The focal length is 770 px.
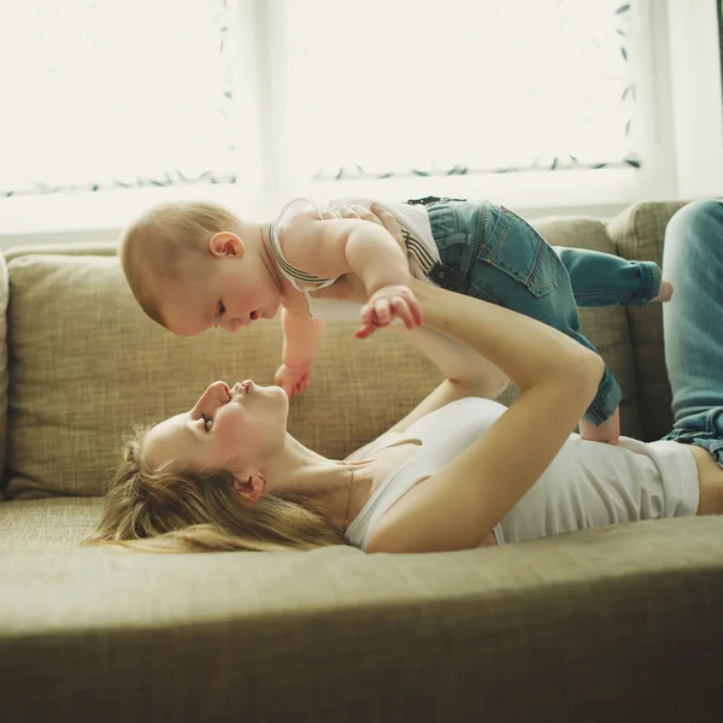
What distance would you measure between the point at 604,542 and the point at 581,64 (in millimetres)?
1985

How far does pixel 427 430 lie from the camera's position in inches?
50.0

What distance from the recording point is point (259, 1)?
2.42 meters

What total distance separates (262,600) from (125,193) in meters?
1.89

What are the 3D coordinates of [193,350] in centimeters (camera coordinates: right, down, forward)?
(-36, -2, 167)

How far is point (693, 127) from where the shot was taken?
8.00 feet

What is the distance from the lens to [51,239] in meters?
2.34

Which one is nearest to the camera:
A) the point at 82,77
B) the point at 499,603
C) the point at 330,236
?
the point at 499,603

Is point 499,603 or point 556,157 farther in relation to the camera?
point 556,157

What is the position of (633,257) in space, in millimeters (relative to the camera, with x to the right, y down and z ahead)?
(632, -242, 1800)

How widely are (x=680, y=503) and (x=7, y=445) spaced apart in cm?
137

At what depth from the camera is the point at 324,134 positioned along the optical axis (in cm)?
242

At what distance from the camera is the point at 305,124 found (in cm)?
241

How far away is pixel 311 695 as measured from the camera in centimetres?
70

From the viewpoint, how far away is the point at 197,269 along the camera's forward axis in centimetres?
110

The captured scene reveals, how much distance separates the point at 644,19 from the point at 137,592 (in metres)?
2.44

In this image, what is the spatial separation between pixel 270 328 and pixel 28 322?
0.54 metres

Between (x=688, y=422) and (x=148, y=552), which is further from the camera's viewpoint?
(x=688, y=422)

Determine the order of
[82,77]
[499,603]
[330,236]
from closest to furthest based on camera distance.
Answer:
[499,603]
[330,236]
[82,77]

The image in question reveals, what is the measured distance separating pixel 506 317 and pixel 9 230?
1828 mm

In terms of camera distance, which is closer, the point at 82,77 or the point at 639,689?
the point at 639,689

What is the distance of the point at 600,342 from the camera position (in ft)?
5.74

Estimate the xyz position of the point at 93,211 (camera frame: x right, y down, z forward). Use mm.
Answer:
(-816, -456, 2354)
